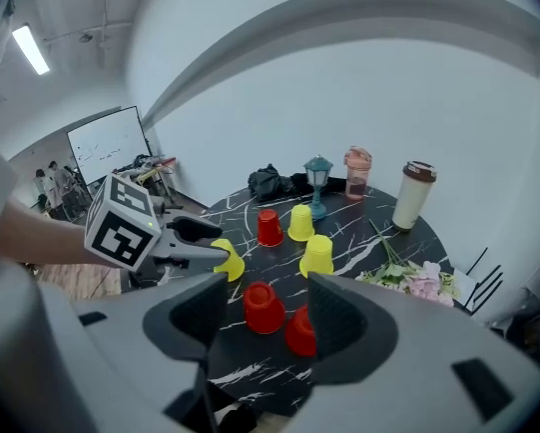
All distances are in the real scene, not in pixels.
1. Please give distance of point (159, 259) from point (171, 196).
289.8 centimetres
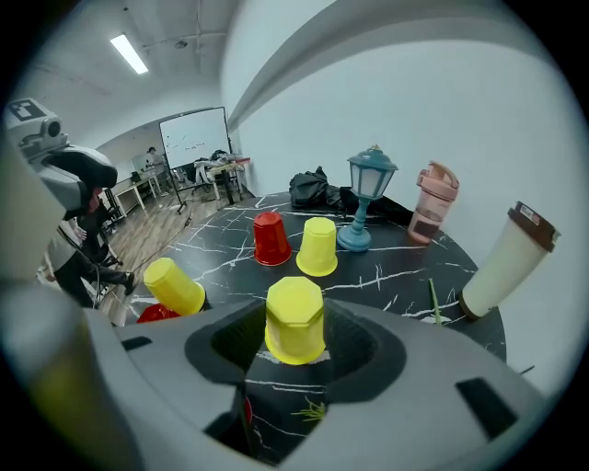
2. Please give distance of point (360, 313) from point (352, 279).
14.8 centimetres
